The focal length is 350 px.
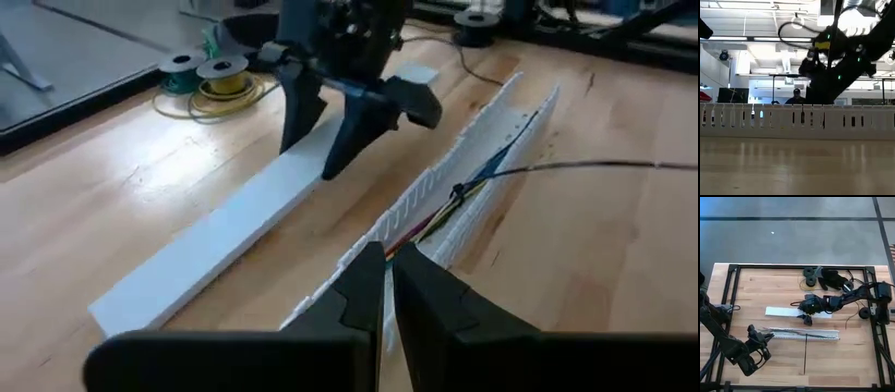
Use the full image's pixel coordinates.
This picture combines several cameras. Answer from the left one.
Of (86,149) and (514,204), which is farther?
(86,149)

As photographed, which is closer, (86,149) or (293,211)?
(293,211)

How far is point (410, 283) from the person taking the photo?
79mm

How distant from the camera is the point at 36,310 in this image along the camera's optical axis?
0.862 feet

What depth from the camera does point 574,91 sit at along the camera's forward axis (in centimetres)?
44.8

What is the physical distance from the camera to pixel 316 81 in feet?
1.10

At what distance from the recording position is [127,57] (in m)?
2.67

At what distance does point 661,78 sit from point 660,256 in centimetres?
33.6

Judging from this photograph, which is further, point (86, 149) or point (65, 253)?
point (86, 149)

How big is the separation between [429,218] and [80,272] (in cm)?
29.1

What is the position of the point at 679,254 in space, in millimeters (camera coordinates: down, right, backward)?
(44, 257, -273)

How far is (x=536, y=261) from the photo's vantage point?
0.27m

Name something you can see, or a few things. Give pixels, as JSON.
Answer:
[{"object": "cables", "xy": [470, 188]}]

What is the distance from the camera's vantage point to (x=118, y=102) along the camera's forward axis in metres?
0.48

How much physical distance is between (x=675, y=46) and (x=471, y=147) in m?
0.38

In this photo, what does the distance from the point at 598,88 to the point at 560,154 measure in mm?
167

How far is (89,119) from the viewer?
45.0cm

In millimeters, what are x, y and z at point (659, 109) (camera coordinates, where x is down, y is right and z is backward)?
(-106, 366, -415)
